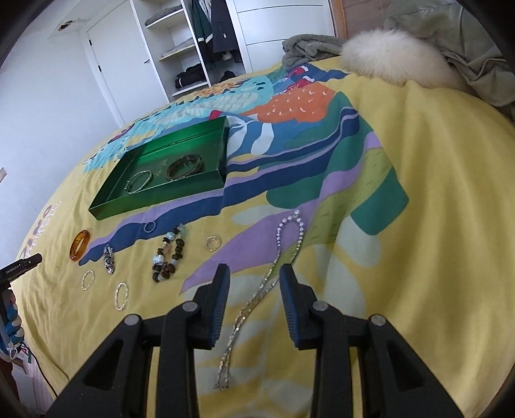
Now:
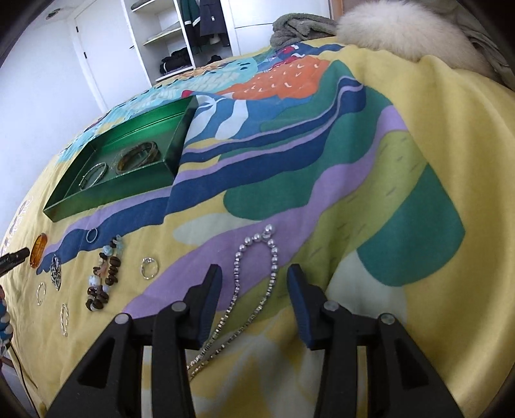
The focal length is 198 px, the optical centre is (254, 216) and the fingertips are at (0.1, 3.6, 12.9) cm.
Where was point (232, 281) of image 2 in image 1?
[276, 245]
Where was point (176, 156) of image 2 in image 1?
[222, 167]
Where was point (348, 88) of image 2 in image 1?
[347, 117]
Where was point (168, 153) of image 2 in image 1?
[218, 164]
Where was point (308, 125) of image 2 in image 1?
[320, 144]
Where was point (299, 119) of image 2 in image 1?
[314, 139]
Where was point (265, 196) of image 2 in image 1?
[294, 193]
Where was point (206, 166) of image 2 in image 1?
[249, 174]
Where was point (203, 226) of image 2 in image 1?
[254, 213]
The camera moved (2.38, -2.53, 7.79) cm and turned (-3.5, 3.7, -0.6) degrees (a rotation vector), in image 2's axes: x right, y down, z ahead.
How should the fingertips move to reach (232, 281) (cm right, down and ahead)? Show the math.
Match in image 1: (276, 245)
Lens distortion: small
With the camera's turn undone = (276, 245) rotated by (3.5, -3.7, 0.6) degrees = (263, 233)
Disparity in y = 233 - 281 = -48 px
Pixels from centre = 233 - 216 = 17 px
Depth = (focal length * move down - pixels from centre * move ahead) / disparity = (198 * (-2.53) - 17 * 7.79) / (-48) = (-500.94 - 132.43) / (-48) = -633.37 / (-48) = 13.2 cm
Right of the camera ~ -1.5 cm
Down from the camera ~ 4.5 cm
Offset = (right, down, depth) - fingertips = (-1.5, 4.5, 13.2) - (0.1, 3.6, 12.9) = (-1.6, 0.9, 0.3) cm
Between the fingers? yes
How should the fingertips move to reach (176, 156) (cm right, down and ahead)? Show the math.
Match in image 1: (222, 167)
Lens distortion: too large to triangulate
Depth ~ 20.7 cm
Right of the camera ~ -9.0 cm
Down from the camera ~ -6.9 cm
Offset = (right, down, depth) - fingertips = (-9.0, -6.9, 20.7) - (0.1, 3.6, 12.9) = (-9.1, -10.5, 7.8) cm
Between the fingers? no
